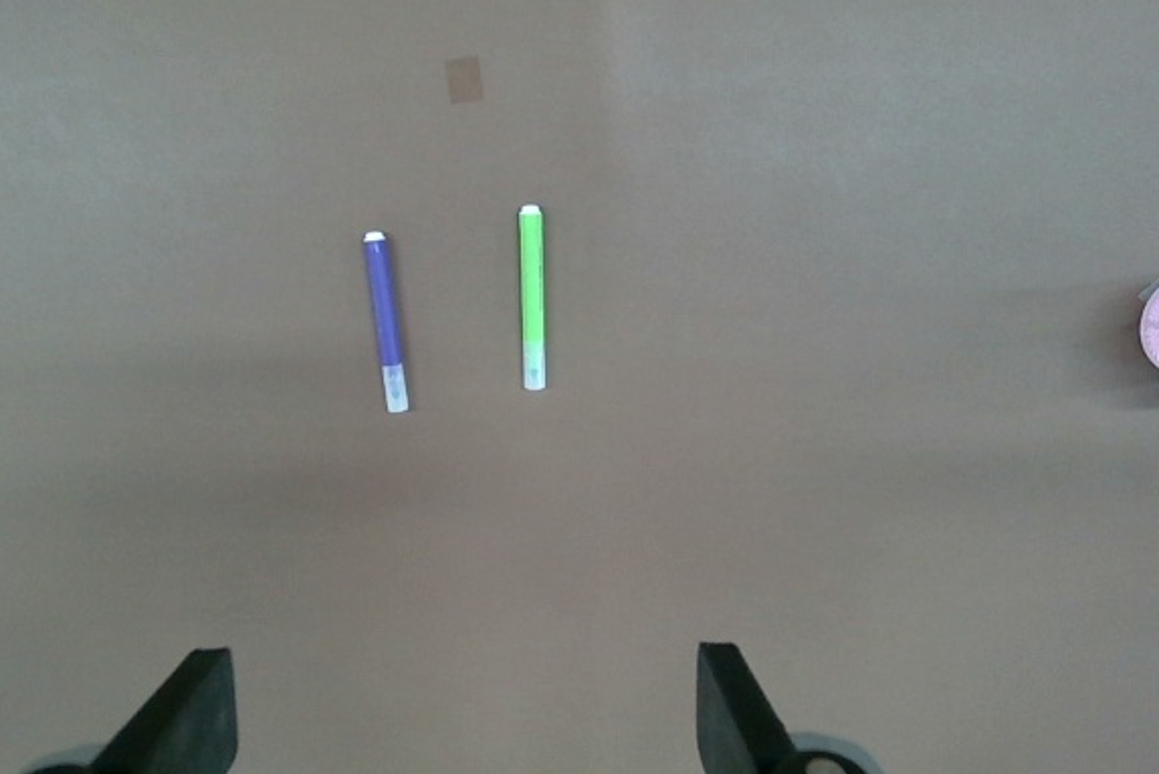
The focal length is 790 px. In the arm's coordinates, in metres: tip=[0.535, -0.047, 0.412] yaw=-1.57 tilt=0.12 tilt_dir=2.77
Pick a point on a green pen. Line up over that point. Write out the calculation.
Green pen: pixel (528, 219)
Going straight down, the gripper lands at: (529, 337)
Error right in the picture ~ -0.001 m
Error up in the picture ~ 0.085 m
Picture right, in the arm's axes = (cos(yaw), sin(yaw)) = (cos(-1.57), sin(-1.57)) = (0.001, -1.000)
Picture up, in the arm's axes = (-sin(yaw), cos(yaw)) = (1.000, 0.001)
Move = error right * picture right + error up * picture up = -0.001 * (0.001, -1.000) + 0.085 * (1.000, 0.001) = (0.085, 0.001) m
Target = tip + move = (0.535, -0.047) + (0.085, 0.001) = (0.620, -0.046) m
Distance to move = sqrt(0.085**2 + 0.001**2) = 0.085 m
Lined up before moving (within 0.02 m)? 0.085 >= 0.02, so no
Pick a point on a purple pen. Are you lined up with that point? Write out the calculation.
Purple pen: pixel (376, 243)
Going straight down, the gripper lands at: (529, 337)
Error right in the picture ~ -0.109 m
Error up in the picture ~ 0.069 m
Picture right, in the arm's axes = (cos(yaw), sin(yaw)) = (cos(-1.57), sin(-1.57)) = (0.001, -1.000)
Picture up, in the arm's axes = (-sin(yaw), cos(yaw)) = (1.000, 0.001)
Move = error right * picture right + error up * picture up = -0.109 * (0.001, -1.000) + 0.069 * (1.000, 0.001) = (0.069, 0.109) m
Target = tip + move = (0.535, -0.047) + (0.069, 0.109) = (0.604, 0.062) m
Distance to move = sqrt(0.069**2 + 0.109**2) = 0.129 m
Lined up (within 0.02 m)? 0.129 >= 0.02, so no
